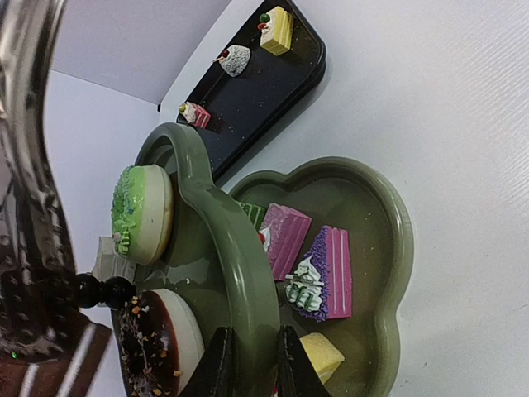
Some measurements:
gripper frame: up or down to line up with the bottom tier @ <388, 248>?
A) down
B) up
A
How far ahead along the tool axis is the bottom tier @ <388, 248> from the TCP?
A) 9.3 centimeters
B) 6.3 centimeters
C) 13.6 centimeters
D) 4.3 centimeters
A
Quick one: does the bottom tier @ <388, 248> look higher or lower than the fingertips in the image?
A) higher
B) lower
A
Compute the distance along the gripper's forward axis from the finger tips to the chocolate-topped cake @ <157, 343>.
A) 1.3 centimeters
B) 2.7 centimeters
A
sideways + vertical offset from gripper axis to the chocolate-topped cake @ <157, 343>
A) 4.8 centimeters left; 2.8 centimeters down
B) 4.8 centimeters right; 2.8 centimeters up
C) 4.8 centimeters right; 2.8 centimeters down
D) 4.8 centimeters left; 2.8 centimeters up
A
